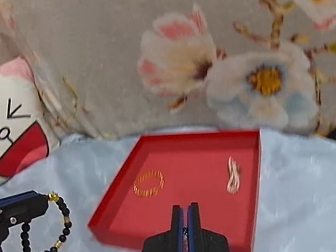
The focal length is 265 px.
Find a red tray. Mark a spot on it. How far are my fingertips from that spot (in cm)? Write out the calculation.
Where the fingertips would meet: pixel (187, 221), depth ≈ 12.9 cm
Red tray: pixel (116, 233), depth ≈ 35.4 cm
Forward = object depth − fingertip depth = 35.4 − 12.9 = 22.5 cm
Right of the fingertips ≈ -10.0 cm
Down from the fingertips ≈ 8.4 cm
Straight-line distance = √(forward² + right² + down²) = √(22.5² + (-10.0)² + 8.4²) = 26.0 cm
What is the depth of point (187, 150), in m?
0.541
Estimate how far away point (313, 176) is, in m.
0.414
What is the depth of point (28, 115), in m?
0.632
